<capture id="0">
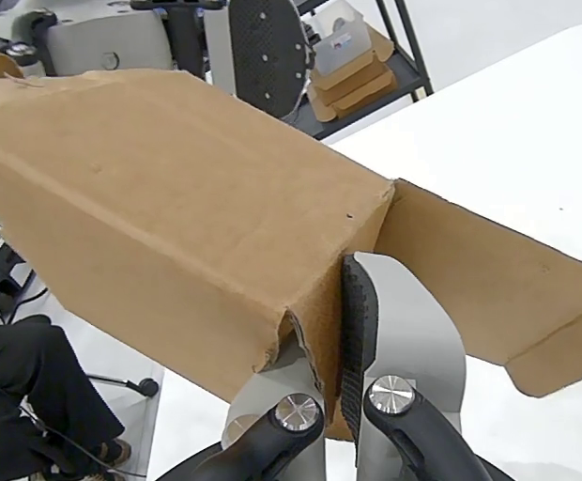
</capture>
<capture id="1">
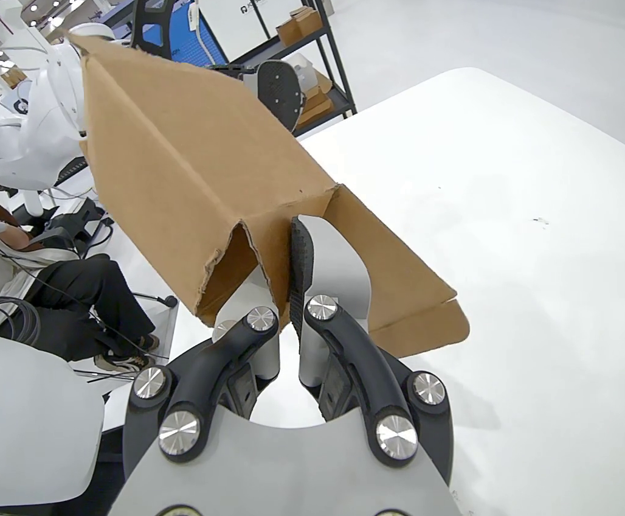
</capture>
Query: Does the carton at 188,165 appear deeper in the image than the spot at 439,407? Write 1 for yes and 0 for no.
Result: 1
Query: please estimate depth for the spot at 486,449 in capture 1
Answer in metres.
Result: 0.21
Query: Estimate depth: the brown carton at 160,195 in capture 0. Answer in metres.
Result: 0.10
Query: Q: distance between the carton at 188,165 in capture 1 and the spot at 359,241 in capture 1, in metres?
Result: 0.09
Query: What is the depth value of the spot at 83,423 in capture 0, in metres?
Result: 1.03
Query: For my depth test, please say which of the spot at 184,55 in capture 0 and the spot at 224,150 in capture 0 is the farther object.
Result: spot at 184,55 in capture 0
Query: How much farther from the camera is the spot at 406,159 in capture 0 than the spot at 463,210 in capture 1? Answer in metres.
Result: 0.17
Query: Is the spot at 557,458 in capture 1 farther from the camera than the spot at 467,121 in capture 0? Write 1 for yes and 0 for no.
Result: 0
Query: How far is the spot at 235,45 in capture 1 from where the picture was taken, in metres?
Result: 2.89
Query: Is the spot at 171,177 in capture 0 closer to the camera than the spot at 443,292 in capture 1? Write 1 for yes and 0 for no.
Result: 1
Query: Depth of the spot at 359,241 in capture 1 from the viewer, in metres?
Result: 0.15
